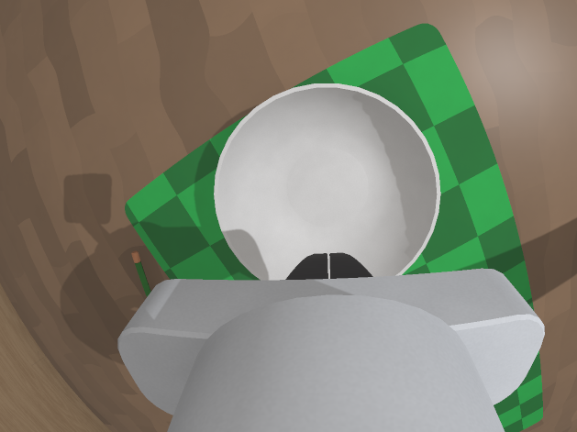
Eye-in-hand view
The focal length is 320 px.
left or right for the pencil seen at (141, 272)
left
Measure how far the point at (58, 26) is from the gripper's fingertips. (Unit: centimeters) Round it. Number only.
38
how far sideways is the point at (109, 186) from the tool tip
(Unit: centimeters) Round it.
22 left
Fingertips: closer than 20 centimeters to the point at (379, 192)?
yes
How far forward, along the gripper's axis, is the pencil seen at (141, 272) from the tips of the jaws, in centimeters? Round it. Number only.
13
